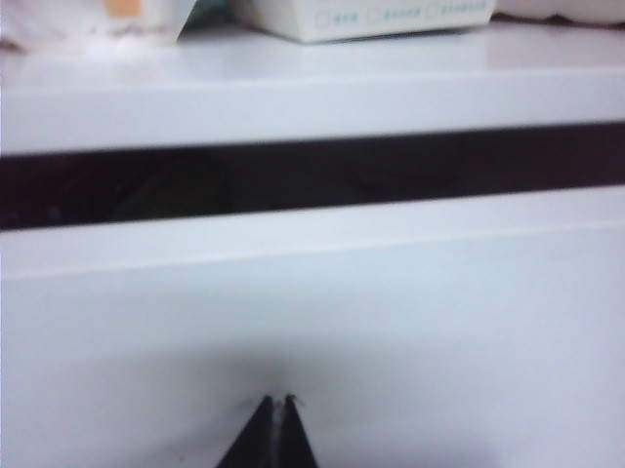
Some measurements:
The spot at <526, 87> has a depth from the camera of 5.2 inches.
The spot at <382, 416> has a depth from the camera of 4.3 inches.
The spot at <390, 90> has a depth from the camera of 4.9 inches.
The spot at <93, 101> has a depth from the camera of 4.5 inches.
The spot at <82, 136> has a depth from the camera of 4.7 inches.
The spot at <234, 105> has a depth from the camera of 4.7 inches.
